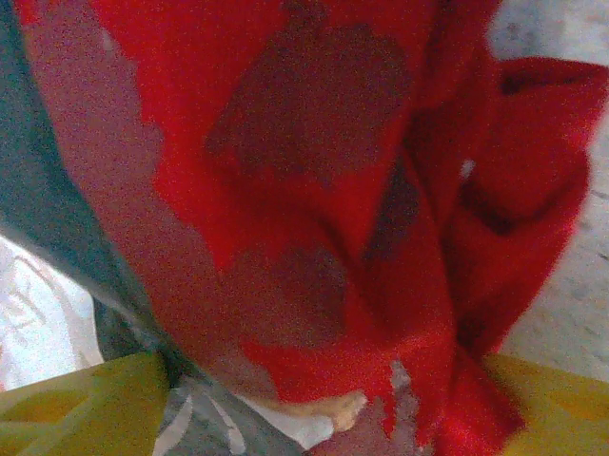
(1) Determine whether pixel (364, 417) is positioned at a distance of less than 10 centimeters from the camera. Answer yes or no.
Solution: yes
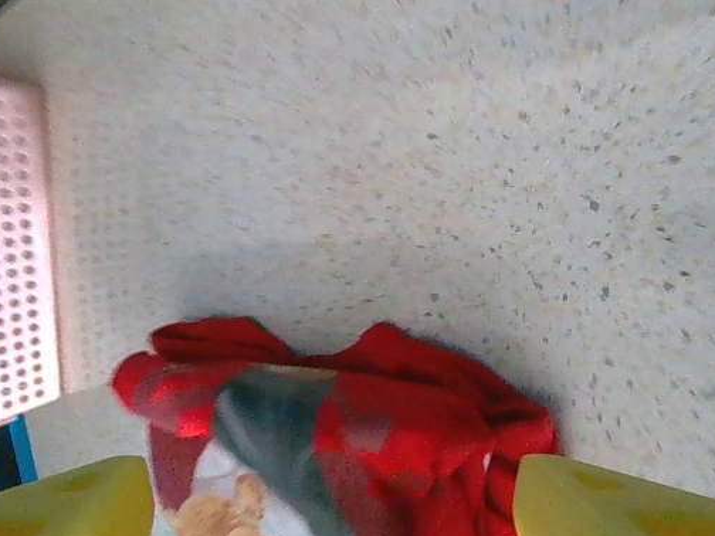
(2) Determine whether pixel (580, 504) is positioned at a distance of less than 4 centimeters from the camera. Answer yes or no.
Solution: no
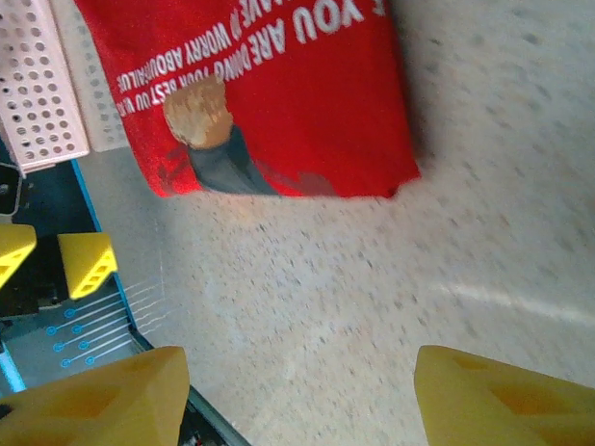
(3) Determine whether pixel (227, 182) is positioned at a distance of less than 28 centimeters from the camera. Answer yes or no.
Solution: yes
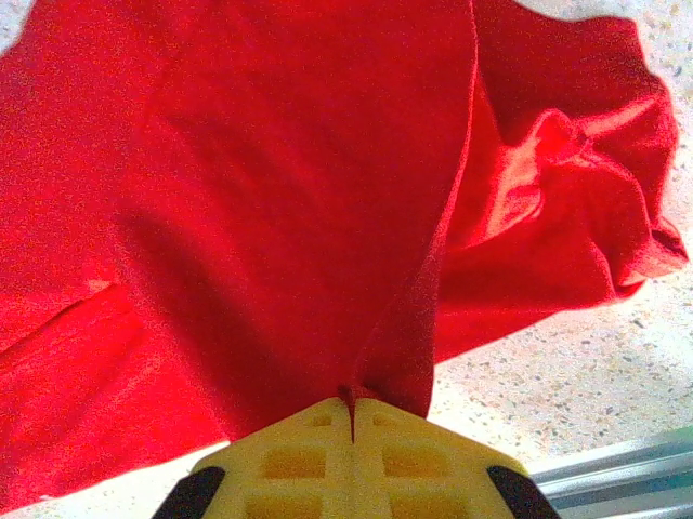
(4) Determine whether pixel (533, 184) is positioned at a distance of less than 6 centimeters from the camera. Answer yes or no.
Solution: no
